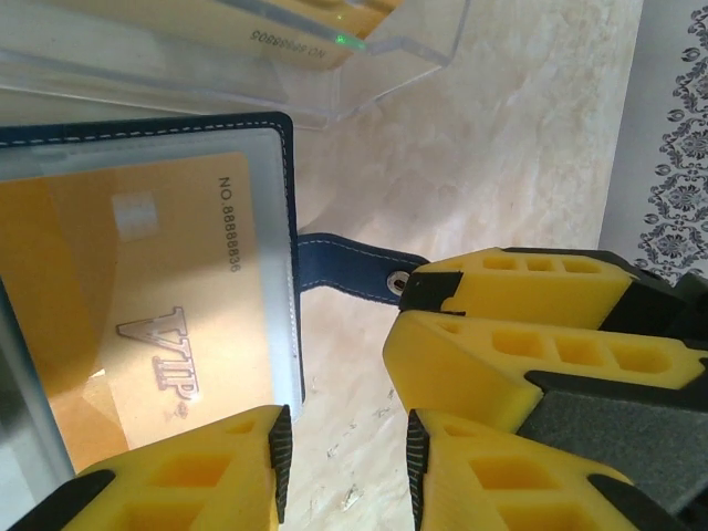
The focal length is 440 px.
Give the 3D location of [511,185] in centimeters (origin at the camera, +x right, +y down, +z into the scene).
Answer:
(10.7, -5.5, 28.2)

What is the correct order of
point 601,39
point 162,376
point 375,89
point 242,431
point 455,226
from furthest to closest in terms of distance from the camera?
point 601,39 → point 455,226 → point 375,89 → point 162,376 → point 242,431

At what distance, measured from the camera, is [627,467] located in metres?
0.08

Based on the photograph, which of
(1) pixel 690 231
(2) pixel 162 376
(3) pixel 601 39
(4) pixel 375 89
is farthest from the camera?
(1) pixel 690 231

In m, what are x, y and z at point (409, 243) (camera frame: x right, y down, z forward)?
(0.030, -0.012, 0.207)

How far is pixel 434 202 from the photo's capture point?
8.47 inches

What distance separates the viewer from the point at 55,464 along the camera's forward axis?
0.10m

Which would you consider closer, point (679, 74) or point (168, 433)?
point (168, 433)

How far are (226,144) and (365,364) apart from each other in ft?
0.43

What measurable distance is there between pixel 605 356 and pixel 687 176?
1.710 feet

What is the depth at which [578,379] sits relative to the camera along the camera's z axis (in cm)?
8.1

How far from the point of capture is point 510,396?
0.263ft

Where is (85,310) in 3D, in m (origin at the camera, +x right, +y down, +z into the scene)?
(-0.056, 0.009, 0.093)

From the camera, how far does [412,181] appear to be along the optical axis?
19.6cm

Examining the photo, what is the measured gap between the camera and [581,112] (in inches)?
14.06

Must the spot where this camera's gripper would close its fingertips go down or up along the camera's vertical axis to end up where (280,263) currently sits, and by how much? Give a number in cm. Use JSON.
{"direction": "up", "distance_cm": 3.6}

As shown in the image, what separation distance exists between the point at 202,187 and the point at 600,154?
454 millimetres

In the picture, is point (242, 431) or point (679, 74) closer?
point (242, 431)

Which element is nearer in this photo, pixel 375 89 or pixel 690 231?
pixel 375 89

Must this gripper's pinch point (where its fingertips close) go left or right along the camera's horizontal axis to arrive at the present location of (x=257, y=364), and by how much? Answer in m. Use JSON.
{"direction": "left", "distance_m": 0.027}

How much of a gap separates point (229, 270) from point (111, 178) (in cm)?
3.5

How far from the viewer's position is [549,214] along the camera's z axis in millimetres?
357

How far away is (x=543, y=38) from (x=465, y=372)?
261 mm

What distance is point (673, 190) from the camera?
0.49 meters

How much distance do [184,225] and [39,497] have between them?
0.07 metres

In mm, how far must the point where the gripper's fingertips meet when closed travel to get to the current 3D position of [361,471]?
149

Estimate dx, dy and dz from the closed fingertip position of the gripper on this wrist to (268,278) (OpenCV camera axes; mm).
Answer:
(-23, -32, 28)
